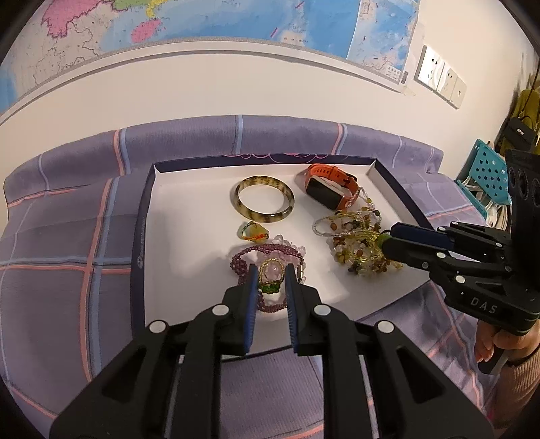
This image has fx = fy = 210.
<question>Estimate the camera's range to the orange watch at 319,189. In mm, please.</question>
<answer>218 mm</answer>
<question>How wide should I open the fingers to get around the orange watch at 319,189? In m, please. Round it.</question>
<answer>0.06 m</answer>
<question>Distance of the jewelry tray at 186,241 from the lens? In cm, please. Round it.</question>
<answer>17 cm</answer>
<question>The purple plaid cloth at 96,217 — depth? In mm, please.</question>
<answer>159 mm</answer>
